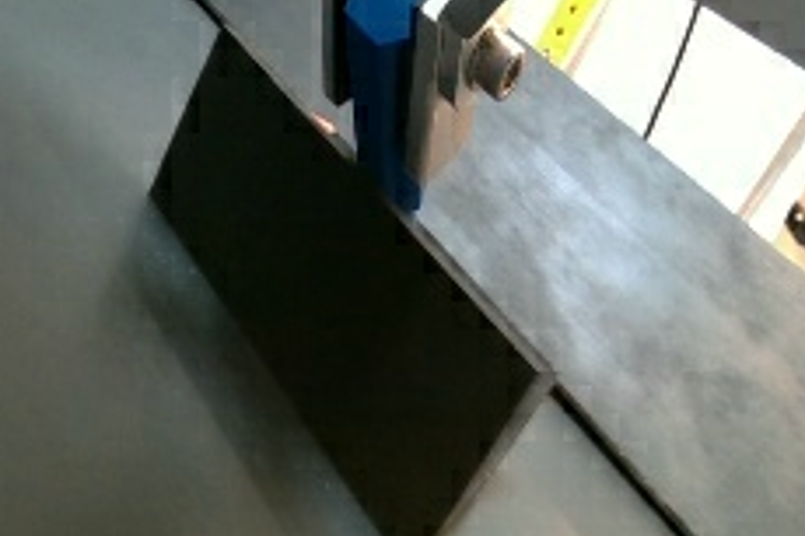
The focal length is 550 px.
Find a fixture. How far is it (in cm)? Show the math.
Pixel: (327, 334)
Edge pixels: (174, 138), (479, 476)
Span in the image = √((479 - 174)² + (476 - 138)²) = 455 px
Actual span ≈ 11.9 cm
Depth = focal length × actual span / span in the image = 550 × 11.9 / 455 = 14.4 cm
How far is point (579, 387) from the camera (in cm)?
33.5
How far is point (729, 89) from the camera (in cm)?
49.1
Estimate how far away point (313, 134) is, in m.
0.151
